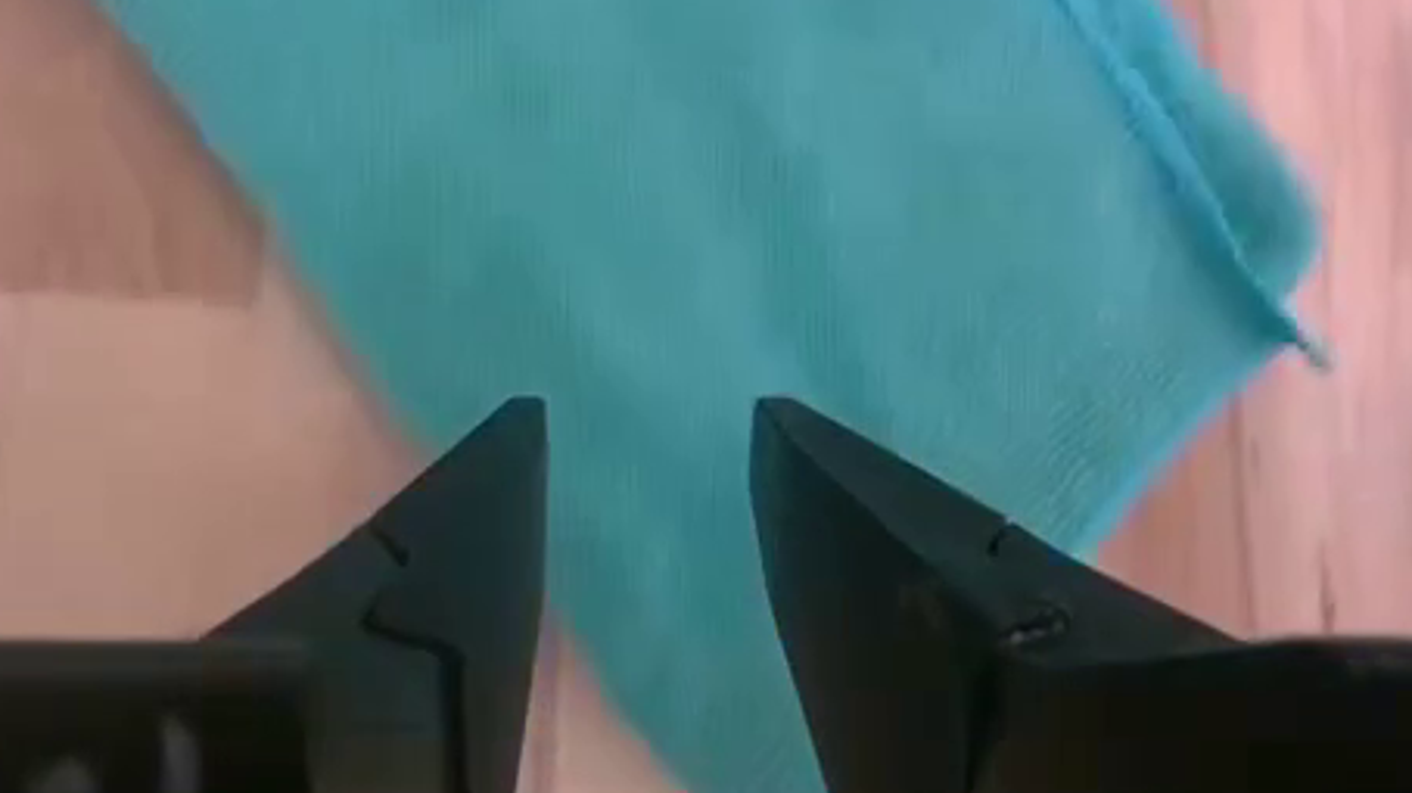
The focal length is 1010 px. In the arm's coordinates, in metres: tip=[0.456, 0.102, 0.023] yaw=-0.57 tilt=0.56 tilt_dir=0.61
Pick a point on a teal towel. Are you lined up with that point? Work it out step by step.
Teal towel: at (614, 101)
Going straight down, the gripper lands at: (571, 426)
Offset right in the picture ≈ 0.007 m
Offset up in the picture ≈ 0.048 m
Picture right, in the arm's axes = (cos(yaw), sin(yaw)) = (cos(-0.57), sin(-0.57)) = (0.842, -0.540)
Picture up, in the arm's axes = (-sin(yaw), cos(yaw)) = (0.540, 0.842)
Move = offset right × picture right + offset up × picture up = 0.007 × (0.842, -0.540) + 0.048 × (0.540, 0.842) = (0.032, 0.037) m
New position = tip + move = (0.456, 0.102) + (0.032, 0.037) = (0.488, 0.139) m
Distance to move = √(0.032² + 0.037²) = 0.049 m
Lined up (within 0.02 m)? 0.049 ≥ 0.02, so no
